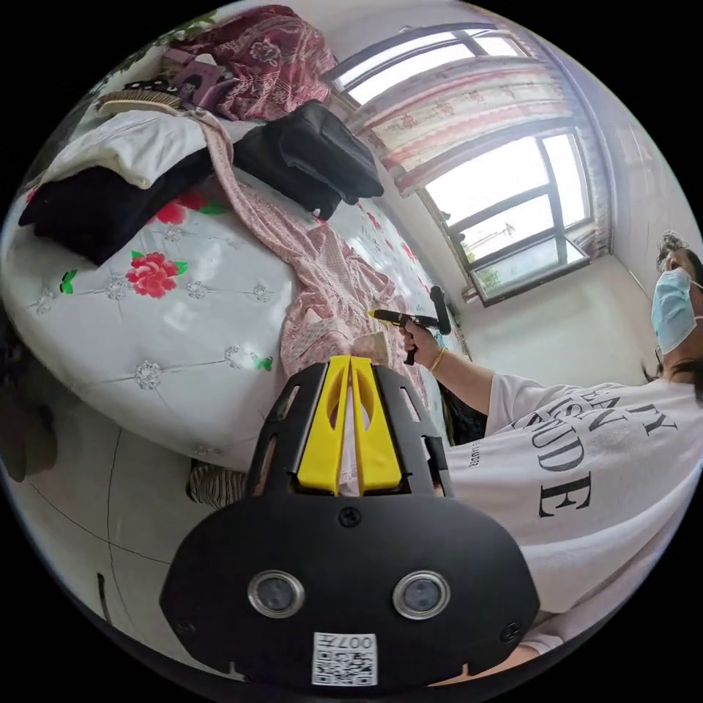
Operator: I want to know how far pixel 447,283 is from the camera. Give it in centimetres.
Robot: The depth is 244.2 cm.
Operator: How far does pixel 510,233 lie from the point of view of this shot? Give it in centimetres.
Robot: Around 201.3 cm.
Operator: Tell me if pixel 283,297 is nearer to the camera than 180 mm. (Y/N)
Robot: N.
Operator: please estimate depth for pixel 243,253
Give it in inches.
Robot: Estimated at 15.1 in.
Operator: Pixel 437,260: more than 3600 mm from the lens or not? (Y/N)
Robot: N.
